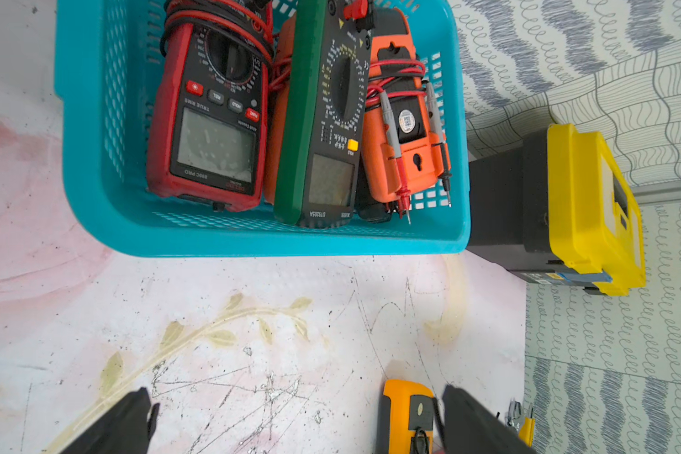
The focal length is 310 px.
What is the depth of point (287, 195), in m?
0.23
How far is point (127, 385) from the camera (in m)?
0.22
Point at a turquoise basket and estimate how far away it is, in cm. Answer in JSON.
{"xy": [96, 90], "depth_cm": 13.3}
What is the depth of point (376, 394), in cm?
37.6
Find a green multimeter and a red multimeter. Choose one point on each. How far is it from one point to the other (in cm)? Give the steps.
Green multimeter: at (315, 189), depth ≈ 23.3 cm
Red multimeter: at (206, 153), depth ≈ 21.5 cm
Gap in the image plane ≈ 8.1 cm
Depth gap = 23.3 - 21.5 = 1.8 cm
Distance = √(gap in the image plane² + depth gap²) = √(8.1² + 1.8²) = 8.3 cm
